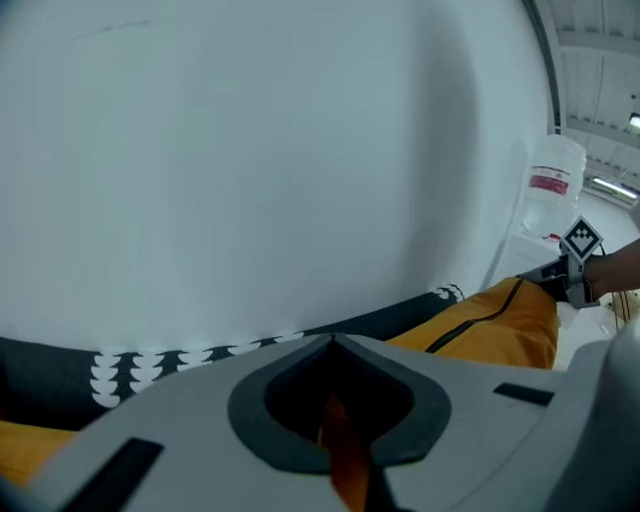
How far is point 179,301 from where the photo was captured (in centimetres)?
17.5

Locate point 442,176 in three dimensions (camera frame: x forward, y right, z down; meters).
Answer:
(0.273, 0.222, -0.143)

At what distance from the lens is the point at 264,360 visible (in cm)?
8.0

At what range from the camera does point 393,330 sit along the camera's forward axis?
310 millimetres

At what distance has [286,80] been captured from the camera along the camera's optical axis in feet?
0.426

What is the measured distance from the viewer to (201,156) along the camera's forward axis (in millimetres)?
132

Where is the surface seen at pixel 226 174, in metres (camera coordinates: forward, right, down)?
(0.149, -0.087, -0.075)

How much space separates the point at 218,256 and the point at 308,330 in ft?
0.579

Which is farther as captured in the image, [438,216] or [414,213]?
[438,216]

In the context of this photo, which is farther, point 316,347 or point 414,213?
point 414,213

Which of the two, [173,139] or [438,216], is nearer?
[173,139]

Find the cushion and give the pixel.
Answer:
(499, 321)

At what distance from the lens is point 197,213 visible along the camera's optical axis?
0.498ft

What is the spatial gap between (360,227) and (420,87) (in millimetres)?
234

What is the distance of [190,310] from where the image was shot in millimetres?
184

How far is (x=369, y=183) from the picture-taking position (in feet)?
0.717

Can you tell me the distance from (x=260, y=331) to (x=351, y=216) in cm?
20.0

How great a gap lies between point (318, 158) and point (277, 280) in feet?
0.488
